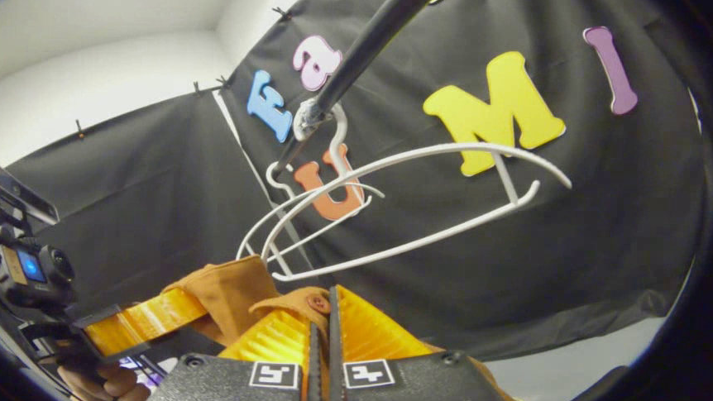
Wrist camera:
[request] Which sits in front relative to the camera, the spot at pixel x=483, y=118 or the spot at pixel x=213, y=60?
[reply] spot at pixel x=483, y=118
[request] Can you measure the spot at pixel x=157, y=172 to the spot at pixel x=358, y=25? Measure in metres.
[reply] 1.09
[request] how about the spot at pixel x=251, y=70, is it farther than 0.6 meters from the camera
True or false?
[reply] true
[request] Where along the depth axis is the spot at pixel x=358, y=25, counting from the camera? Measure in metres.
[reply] 0.74
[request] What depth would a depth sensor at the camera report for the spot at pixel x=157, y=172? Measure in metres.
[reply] 0.93
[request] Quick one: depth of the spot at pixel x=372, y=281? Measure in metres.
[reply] 1.12
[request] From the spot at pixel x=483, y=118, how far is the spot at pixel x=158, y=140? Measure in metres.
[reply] 1.32
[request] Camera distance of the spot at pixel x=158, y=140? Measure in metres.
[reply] 0.94
